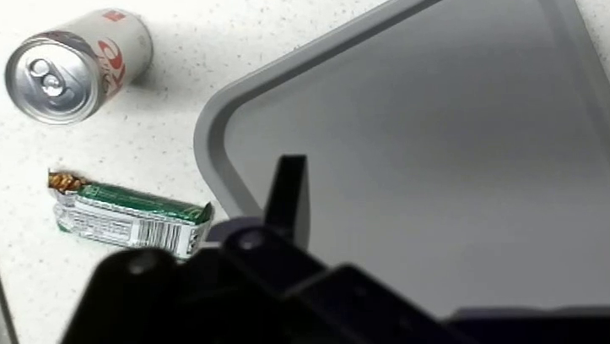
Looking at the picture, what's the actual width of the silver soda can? 5.2 cm
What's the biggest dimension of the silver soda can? 10.3 cm
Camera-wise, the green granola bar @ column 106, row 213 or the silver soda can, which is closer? the silver soda can
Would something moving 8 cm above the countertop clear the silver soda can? no
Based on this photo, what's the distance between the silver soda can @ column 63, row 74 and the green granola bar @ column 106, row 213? 15.6 cm
